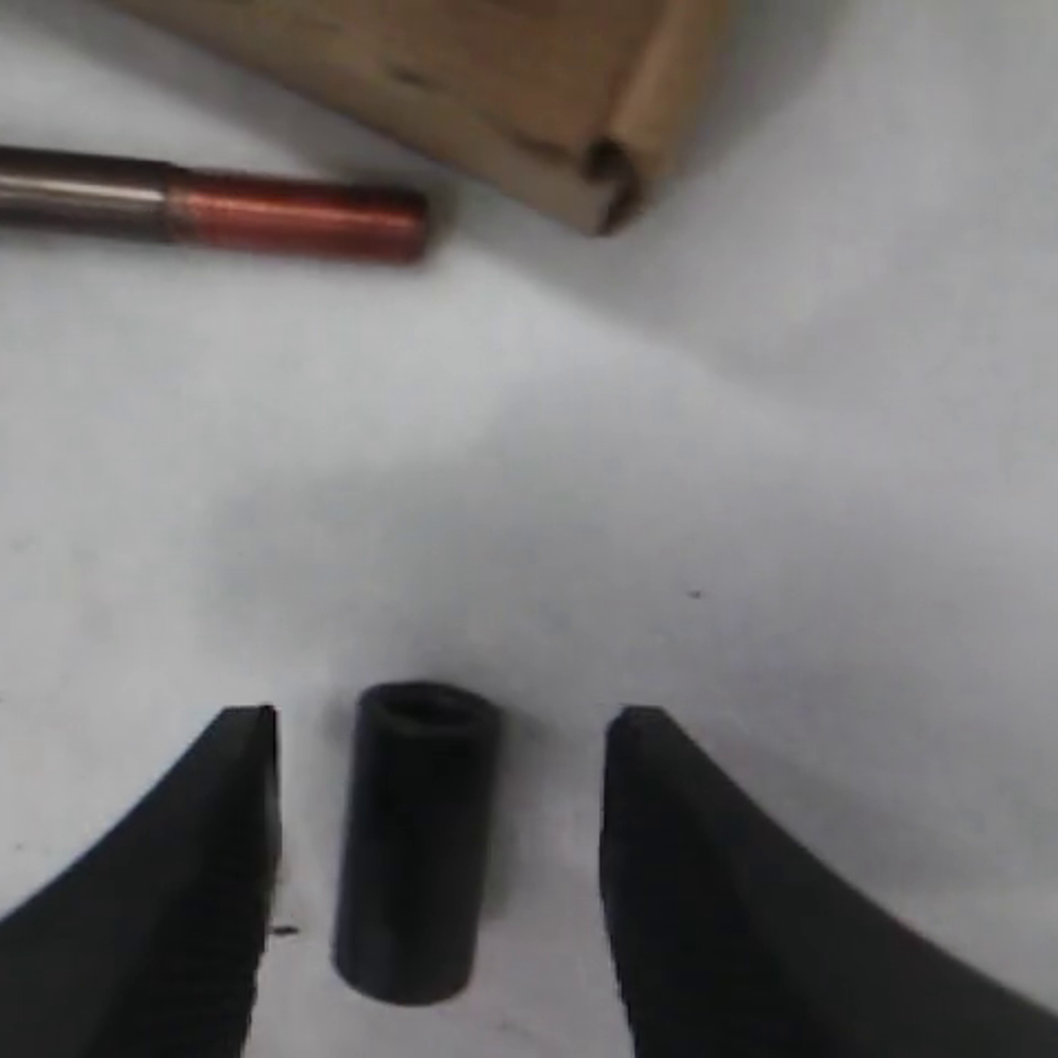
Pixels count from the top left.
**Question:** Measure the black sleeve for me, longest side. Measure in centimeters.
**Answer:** 3.8

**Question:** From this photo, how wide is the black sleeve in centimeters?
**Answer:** 1.8

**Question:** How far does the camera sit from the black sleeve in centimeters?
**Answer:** 12.8

